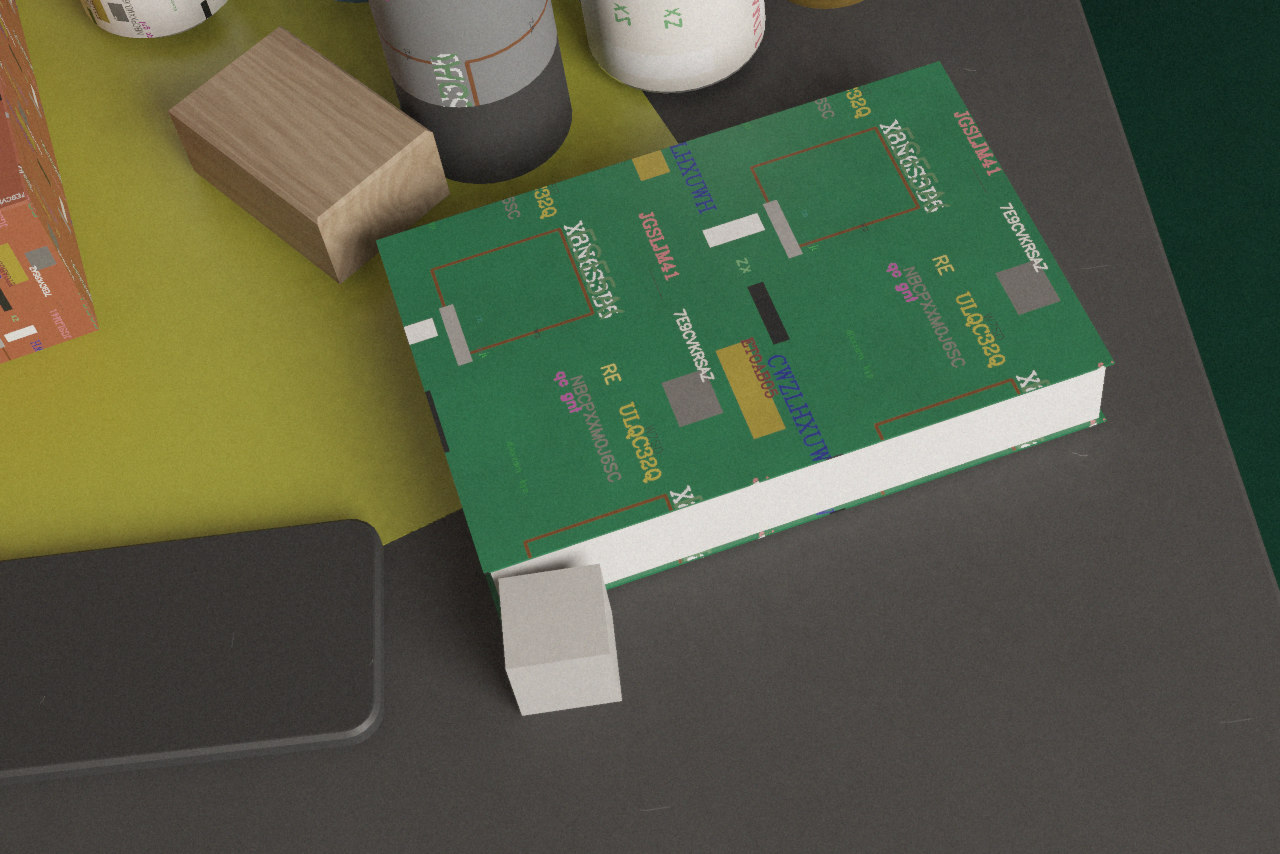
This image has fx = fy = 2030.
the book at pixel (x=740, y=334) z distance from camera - 0.63 m
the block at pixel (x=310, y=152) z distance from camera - 0.69 m
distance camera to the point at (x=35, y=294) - 0.68 m
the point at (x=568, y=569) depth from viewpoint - 0.60 m
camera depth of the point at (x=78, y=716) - 0.61 m
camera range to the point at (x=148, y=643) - 0.62 m
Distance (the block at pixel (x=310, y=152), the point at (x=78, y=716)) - 0.21 m
